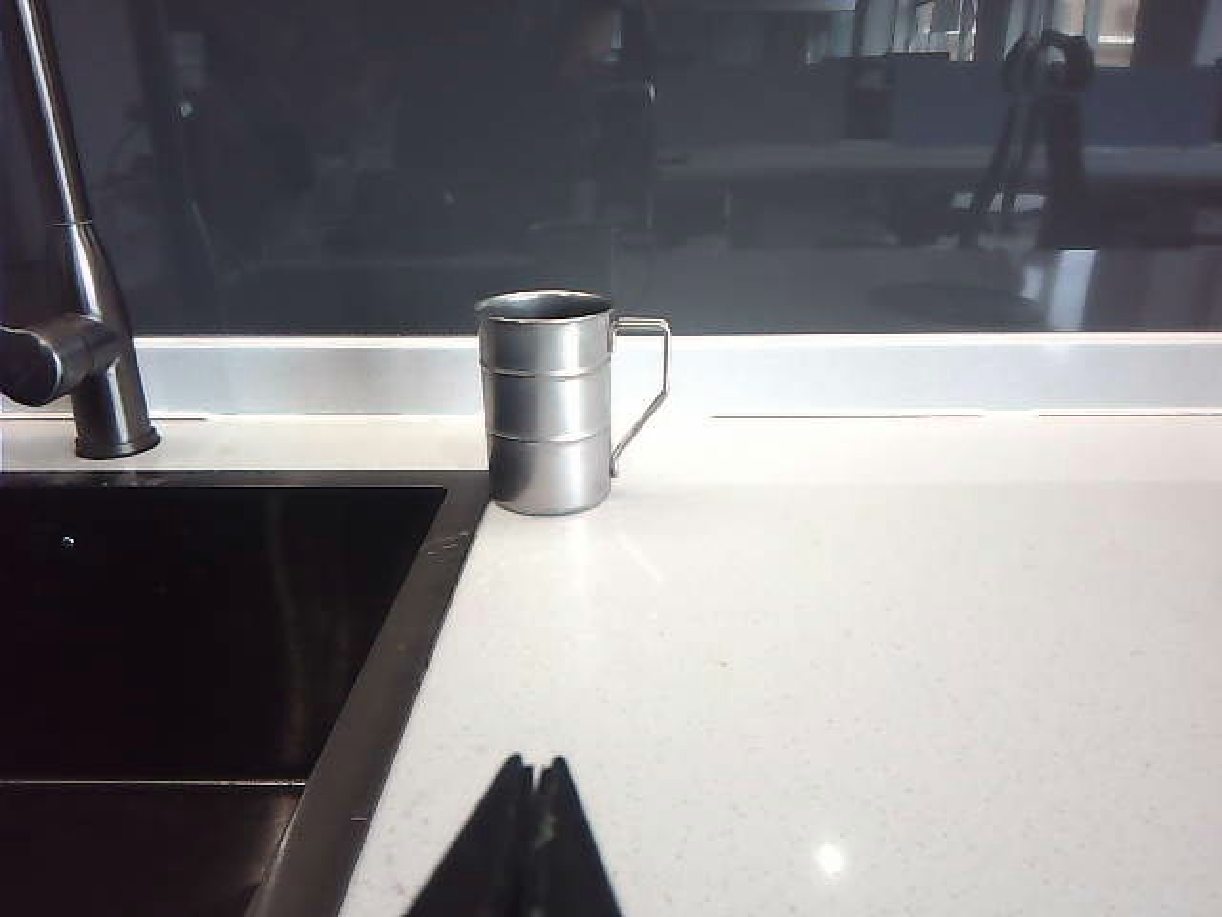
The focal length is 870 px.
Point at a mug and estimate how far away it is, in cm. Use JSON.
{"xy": [545, 402], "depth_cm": 43.7}
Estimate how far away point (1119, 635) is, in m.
0.355
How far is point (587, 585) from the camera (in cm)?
39.3
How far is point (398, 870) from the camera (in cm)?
24.6
